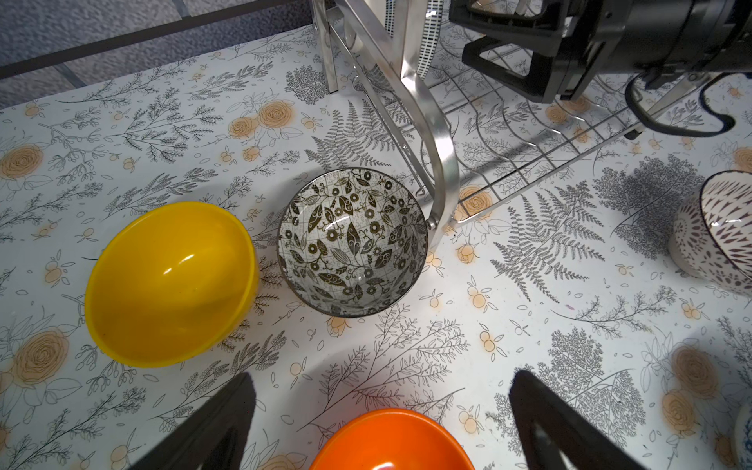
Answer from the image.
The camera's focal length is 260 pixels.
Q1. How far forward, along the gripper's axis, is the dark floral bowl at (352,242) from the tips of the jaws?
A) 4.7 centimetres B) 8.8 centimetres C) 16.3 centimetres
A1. C) 16.3 centimetres

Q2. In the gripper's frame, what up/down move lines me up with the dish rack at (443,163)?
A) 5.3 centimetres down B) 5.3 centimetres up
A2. B) 5.3 centimetres up

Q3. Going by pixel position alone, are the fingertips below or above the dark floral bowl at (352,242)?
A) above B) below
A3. B) below

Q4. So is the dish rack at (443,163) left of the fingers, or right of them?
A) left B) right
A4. B) right

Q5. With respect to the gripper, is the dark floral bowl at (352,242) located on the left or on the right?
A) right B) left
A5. B) left

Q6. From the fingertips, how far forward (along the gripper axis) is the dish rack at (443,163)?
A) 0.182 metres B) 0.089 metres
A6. B) 0.089 metres

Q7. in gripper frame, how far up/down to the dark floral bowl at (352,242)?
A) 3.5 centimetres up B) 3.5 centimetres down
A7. B) 3.5 centimetres down

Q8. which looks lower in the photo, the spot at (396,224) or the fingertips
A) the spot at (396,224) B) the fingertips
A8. B) the fingertips

